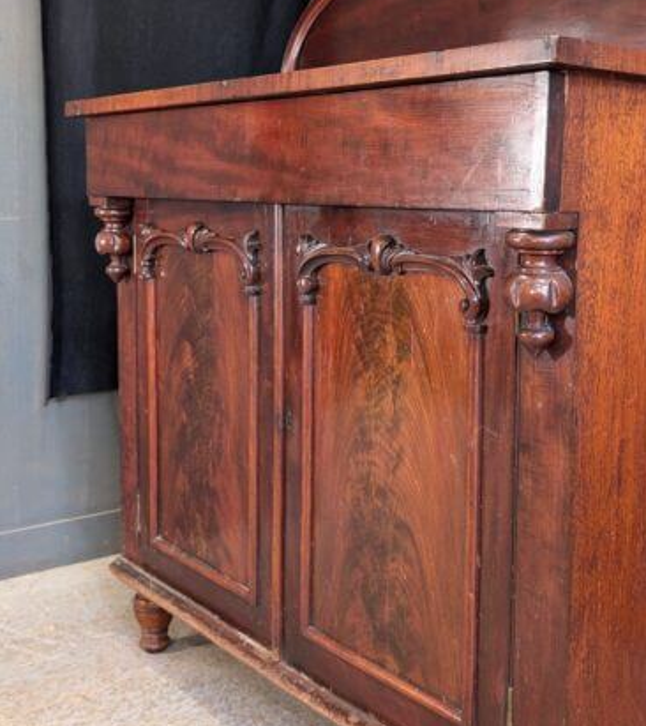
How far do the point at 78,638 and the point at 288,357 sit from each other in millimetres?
1023

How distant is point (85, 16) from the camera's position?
265 centimetres

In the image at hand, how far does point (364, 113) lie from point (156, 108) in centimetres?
62

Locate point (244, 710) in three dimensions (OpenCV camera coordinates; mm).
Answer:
(-150, 664, 2102)

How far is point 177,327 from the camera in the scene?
210 centimetres

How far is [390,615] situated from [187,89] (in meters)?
0.92

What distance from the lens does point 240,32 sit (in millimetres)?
2867

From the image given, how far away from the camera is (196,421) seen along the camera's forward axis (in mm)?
2079

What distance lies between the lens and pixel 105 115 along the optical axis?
2167 millimetres

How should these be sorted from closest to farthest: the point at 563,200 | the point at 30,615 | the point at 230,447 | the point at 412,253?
1. the point at 563,200
2. the point at 412,253
3. the point at 230,447
4. the point at 30,615

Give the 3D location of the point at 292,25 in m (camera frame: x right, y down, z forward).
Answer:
(-0.08, -0.89, 2.96)

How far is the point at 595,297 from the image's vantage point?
1300 mm

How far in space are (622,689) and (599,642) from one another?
0.09 m

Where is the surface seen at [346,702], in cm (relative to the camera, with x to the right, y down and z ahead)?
(4, 53, 171)

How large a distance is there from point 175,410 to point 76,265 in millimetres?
750

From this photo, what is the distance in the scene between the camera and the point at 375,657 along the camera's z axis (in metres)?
1.65

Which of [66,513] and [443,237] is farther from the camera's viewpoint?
[66,513]

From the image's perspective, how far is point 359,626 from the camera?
5.50 ft

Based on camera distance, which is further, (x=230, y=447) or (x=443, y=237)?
(x=230, y=447)

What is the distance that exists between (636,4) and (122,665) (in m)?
1.61

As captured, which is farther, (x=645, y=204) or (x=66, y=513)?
(x=66, y=513)

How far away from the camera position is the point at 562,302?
4.12 feet

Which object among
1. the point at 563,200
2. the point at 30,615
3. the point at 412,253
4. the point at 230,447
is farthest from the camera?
the point at 30,615
